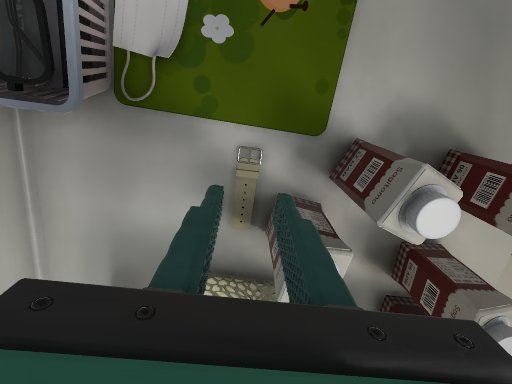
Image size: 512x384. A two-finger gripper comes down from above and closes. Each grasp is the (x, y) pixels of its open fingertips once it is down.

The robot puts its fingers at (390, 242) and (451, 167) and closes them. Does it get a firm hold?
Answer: Yes

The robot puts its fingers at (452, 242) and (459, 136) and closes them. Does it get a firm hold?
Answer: No

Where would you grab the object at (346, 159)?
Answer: [[409, 146], [412, 249]]

